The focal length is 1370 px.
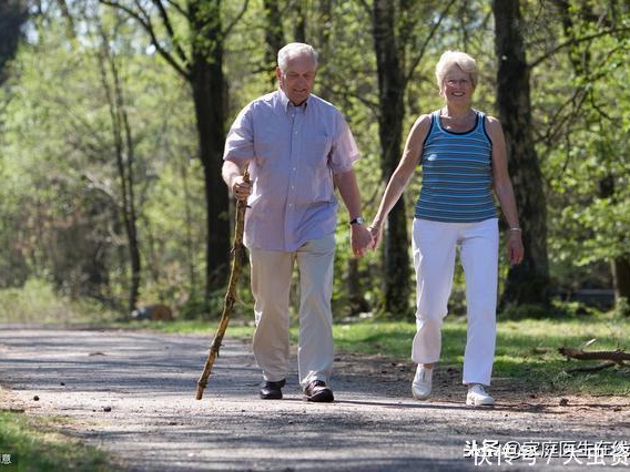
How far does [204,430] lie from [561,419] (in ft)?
7.06

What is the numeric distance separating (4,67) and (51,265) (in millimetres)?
10386

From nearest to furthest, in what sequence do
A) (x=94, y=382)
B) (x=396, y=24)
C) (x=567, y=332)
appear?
(x=94, y=382) → (x=567, y=332) → (x=396, y=24)

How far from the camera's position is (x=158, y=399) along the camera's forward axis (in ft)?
30.2

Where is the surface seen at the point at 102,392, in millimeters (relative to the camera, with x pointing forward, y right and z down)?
(9850, -1525, 1127)

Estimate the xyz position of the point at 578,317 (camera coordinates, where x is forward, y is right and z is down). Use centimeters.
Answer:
(1924, 369, 114)

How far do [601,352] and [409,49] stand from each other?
14.4m

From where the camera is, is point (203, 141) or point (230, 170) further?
point (203, 141)

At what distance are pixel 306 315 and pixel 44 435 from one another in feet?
8.80

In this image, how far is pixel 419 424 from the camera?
24.9ft

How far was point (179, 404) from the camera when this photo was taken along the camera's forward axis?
873 centimetres

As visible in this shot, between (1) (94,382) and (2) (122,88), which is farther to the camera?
(2) (122,88)

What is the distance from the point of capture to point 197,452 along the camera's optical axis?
6.52 meters

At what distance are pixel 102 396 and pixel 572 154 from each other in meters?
20.0

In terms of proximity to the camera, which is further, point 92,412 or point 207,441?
point 92,412

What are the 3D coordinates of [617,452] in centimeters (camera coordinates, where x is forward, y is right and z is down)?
(660, 145, 104)

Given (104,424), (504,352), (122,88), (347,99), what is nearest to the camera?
(104,424)

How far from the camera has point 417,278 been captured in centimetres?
929

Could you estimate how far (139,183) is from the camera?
2007 inches

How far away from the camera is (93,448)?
6571mm

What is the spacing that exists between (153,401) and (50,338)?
9.98 m

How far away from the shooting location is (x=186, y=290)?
36604 mm

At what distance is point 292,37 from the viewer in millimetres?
30716
